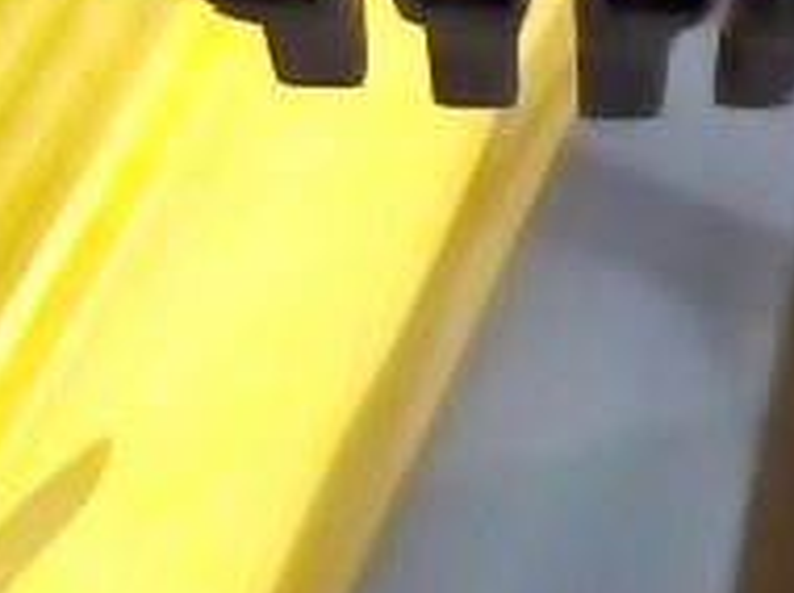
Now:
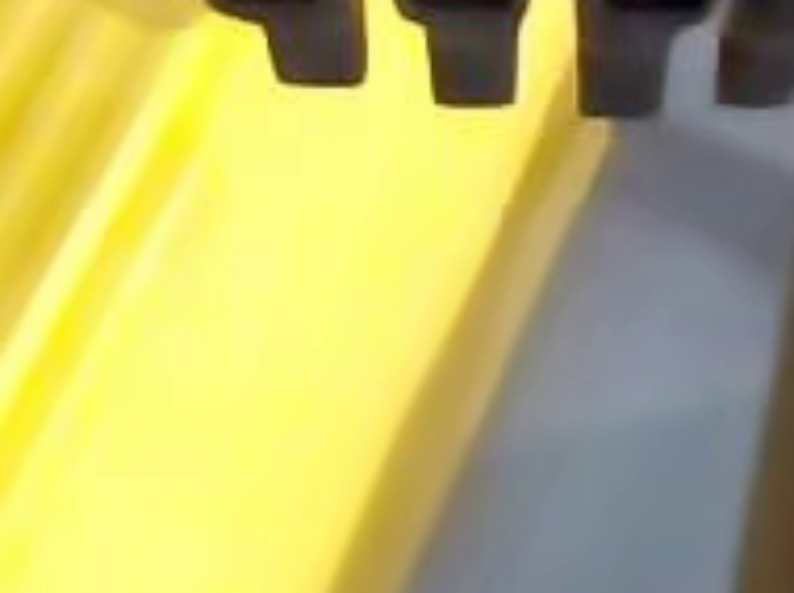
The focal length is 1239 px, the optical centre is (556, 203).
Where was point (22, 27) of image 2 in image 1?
out of view
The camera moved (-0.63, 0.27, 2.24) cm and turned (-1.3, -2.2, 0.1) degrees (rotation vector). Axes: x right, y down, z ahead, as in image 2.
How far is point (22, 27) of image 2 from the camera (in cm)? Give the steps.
Same point in image 1: out of view, so can't triangulate
Depth by eye ≈ 19.3 cm
